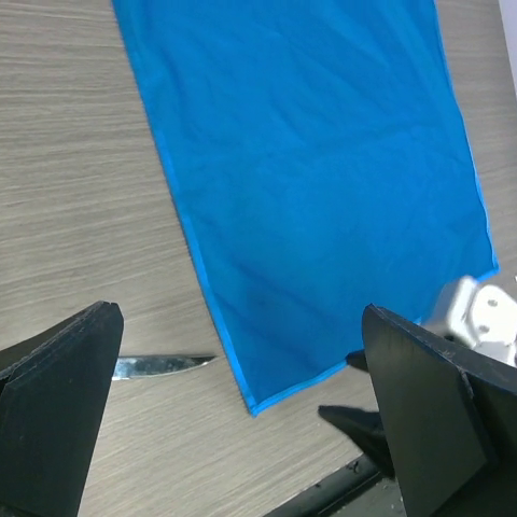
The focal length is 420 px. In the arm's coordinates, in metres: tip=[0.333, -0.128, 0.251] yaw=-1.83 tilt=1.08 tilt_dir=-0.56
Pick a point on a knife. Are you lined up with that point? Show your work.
Knife: pixel (130, 366)
Going straight down, the gripper lands at: (103, 313)
Gap right in the image ≈ 0.024 m
Gap up in the image ≈ -0.045 m
Image right, in the arm's axes = (cos(yaw), sin(yaw)) = (cos(-1.83), sin(-1.83)) = (-0.256, -0.967)
Image up, in the arm's axes = (-sin(yaw), cos(yaw)) = (0.967, -0.256)
Move = gap right · image right + gap up · image up = 0.024 · (-0.256, -0.967) + (-0.045) · (0.967, -0.256) = (-0.050, -0.012) m
Target = tip + move = (0.333, -0.128) + (-0.050, -0.012) = (0.283, -0.140) m
Length of the move = √((-0.050)² + (-0.012)²) = 0.051 m
Lined up (within 0.02 m)? 0.051 ≥ 0.02, so no
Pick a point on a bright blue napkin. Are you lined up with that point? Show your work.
Bright blue napkin: pixel (307, 124)
Going straight down, the gripper lands at: (103, 313)
Gap right in the image ≈ 0.212 m
Gap up in the image ≈ 0.211 m
Image right, in the arm's axes = (cos(yaw), sin(yaw)) = (cos(-1.83), sin(-1.83)) = (-0.256, -0.967)
Image up, in the arm's axes = (-sin(yaw), cos(yaw)) = (0.967, -0.256)
Move = gap right · image right + gap up · image up = 0.212 · (-0.256, -0.967) + 0.211 · (0.967, -0.256) = (0.150, -0.259) m
Target = tip + move = (0.333, -0.128) + (0.150, -0.259) = (0.483, -0.387) m
Length of the move = √(0.150² + (-0.259)²) = 0.299 m
Lined up (within 0.02 m)? 0.299 ≥ 0.02, so no
